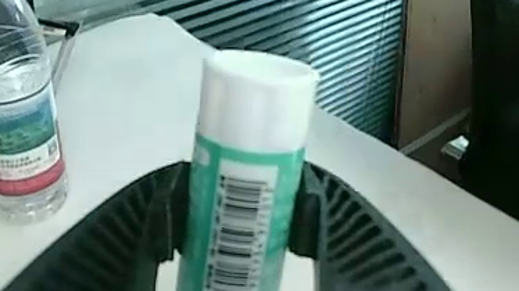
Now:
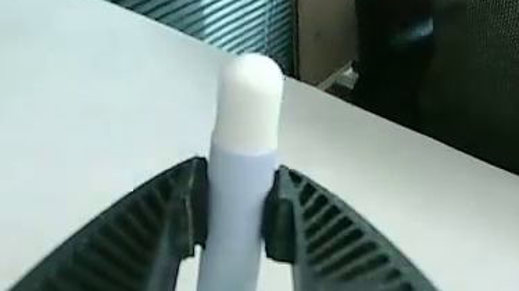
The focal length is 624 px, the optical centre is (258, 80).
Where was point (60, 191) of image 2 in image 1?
hidden
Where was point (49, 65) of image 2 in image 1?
[163, 113]
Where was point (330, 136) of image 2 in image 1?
[435, 220]
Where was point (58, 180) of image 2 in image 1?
hidden
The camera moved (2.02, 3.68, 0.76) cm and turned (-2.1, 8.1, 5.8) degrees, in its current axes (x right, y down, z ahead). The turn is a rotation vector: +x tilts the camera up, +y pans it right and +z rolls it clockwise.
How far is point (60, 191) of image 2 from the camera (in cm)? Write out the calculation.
In image 1: hidden, so can't triangulate
Estimated depth ≈ 45.2 cm
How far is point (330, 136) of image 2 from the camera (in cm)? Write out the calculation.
In image 1: (435, 220)
Lens distortion: small
Without the rotation = (435, 220) rotated by (2.1, -8.1, -5.8) degrees = (353, 179)
Shift in y = 179 - 136 = 43 px
Pixels from centre = 179 - 80 = 99 px
Depth = (focal length · move down - pixels from centre · move ahead) / shift = (624 · 3.68 - 99 · 0.76) / 43 = (2296.32 - 75.24) / 43 = 2221.08 / 43 = 51.7 cm
